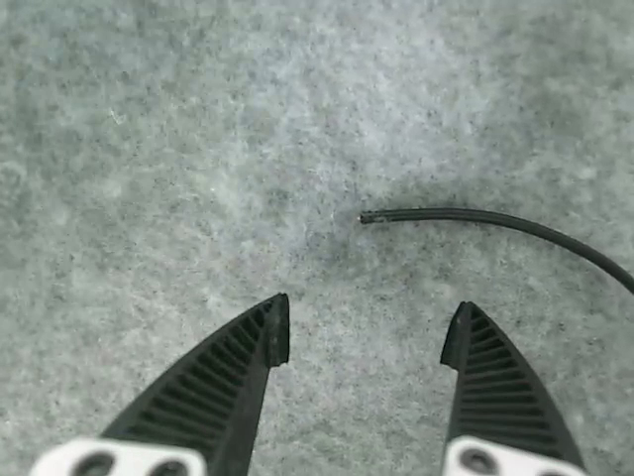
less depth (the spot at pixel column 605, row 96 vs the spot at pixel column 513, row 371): The spot at pixel column 513, row 371.
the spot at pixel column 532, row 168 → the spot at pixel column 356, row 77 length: 2.6in.
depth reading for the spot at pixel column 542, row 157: 6.0in.
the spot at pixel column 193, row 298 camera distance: 6.0in.
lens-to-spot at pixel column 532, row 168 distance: 6.0in.
